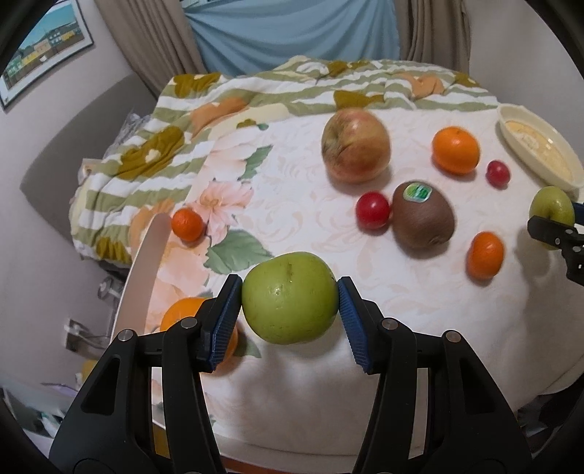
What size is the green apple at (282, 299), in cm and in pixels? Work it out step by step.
Actual size ≈ 4.5 cm
Edge pixels: (242, 308), (337, 289)
Size in the image = √((337 − 242)² + (308 − 289)²) = 97 px
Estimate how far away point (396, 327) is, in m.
0.068
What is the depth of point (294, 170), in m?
0.252
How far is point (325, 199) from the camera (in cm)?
21.7
